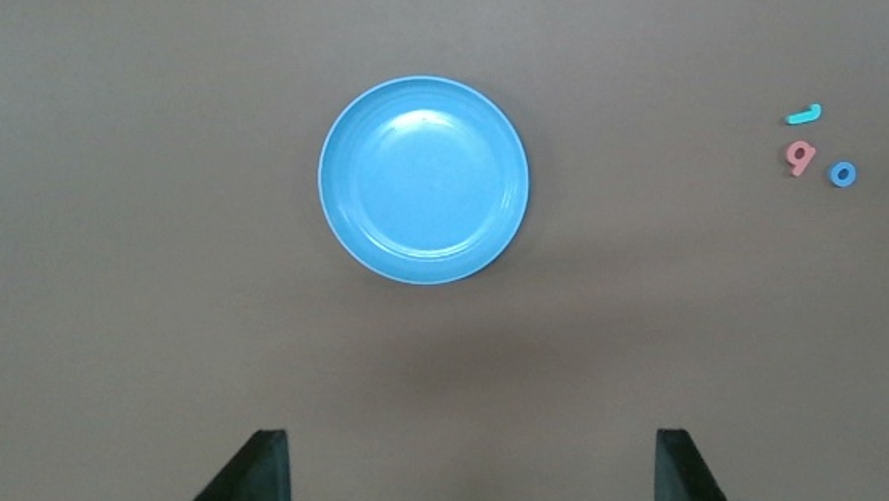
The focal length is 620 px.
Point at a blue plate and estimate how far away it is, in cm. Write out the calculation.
Location: (424, 180)
Edges: (349, 105), (498, 254)
Size in the image = √((498 - 349)² + (254 - 105)²) = 211 px
Real size ≈ 19.7 cm
Depth = focal length × real size / size in the image = 620 × 19.7 / 211 = 57.9 cm
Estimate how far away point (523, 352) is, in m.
0.64
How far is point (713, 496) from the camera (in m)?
0.12
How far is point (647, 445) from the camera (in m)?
0.66
